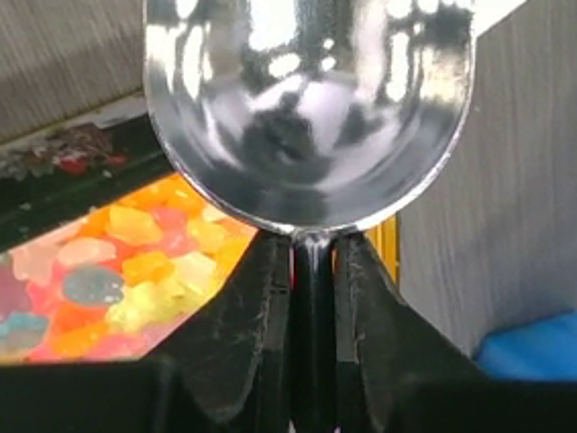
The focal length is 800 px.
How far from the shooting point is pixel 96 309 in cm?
29.4

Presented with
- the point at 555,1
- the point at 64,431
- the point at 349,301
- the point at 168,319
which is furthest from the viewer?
the point at 555,1

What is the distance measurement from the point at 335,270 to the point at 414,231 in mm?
312

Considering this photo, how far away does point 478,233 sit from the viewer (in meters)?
0.48

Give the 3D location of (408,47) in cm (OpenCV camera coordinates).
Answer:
(2.0, -2.8, 13.1)

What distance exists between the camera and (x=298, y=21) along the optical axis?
12.8 centimetres

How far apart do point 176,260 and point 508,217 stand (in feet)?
0.84

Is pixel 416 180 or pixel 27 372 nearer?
pixel 27 372

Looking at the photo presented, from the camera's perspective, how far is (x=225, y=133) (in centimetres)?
13.2

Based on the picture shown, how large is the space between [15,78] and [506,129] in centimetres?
28.8

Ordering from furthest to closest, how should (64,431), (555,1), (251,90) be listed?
(555,1), (251,90), (64,431)

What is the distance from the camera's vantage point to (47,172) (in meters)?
0.25

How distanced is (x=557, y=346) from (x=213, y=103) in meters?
0.47

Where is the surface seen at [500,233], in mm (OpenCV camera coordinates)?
(132, 10, 493)

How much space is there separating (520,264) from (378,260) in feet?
1.41

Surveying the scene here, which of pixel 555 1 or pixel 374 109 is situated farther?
pixel 555 1

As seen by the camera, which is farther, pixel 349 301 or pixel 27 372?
pixel 349 301

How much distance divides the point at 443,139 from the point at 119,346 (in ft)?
0.67

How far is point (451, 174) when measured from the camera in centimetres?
43.3

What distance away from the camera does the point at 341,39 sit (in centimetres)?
12.9

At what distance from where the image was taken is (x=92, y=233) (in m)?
0.28

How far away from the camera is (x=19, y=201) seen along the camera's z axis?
9.18 inches

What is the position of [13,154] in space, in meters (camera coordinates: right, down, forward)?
(-0.087, -0.020, 0.257)
